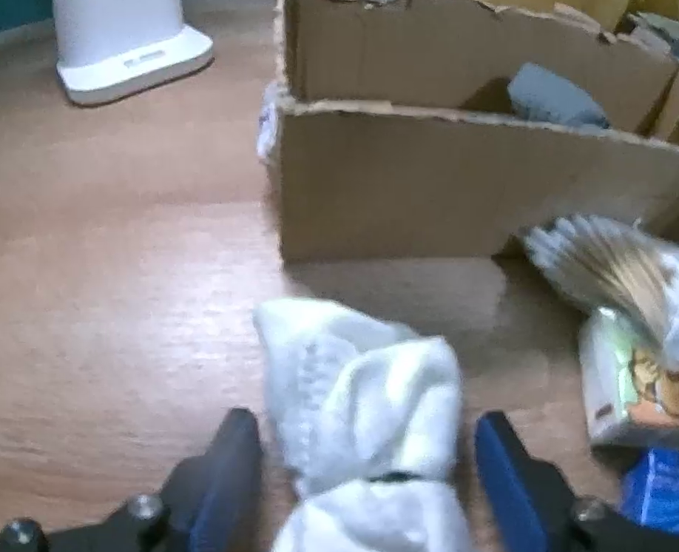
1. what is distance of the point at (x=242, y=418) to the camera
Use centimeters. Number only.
10.9
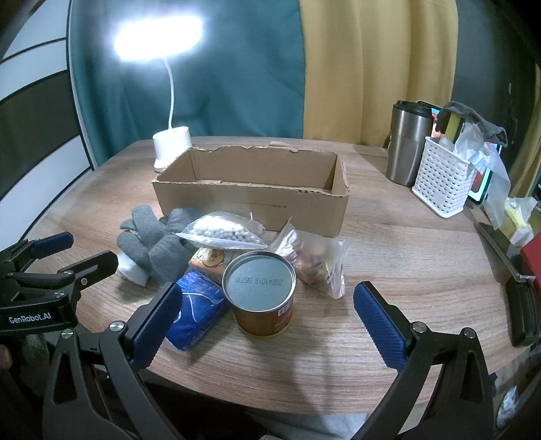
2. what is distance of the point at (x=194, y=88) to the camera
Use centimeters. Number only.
47.1
